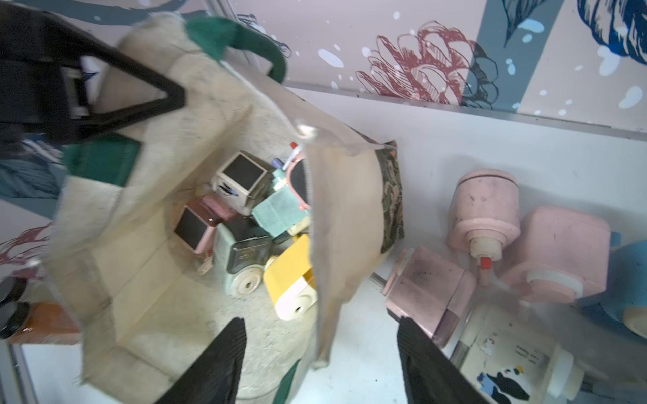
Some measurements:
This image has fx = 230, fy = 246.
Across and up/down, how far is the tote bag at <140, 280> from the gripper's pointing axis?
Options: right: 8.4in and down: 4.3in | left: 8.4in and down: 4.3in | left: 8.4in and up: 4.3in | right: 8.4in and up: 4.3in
left: 8.4in and down: 4.3in
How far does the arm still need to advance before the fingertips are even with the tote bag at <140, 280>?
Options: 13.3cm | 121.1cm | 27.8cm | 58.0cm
13.3cm
